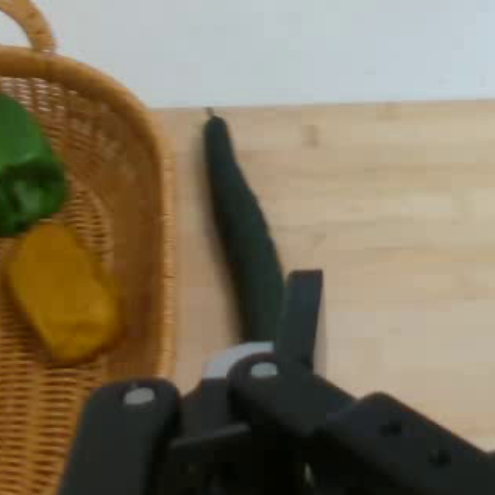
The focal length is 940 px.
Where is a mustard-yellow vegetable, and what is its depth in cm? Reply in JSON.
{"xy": [61, 288], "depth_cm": 56.5}
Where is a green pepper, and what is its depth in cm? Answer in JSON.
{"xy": [7, 170], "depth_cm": 60.3}
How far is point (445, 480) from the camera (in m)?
0.10
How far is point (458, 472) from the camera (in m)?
0.11
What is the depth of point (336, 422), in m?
0.12
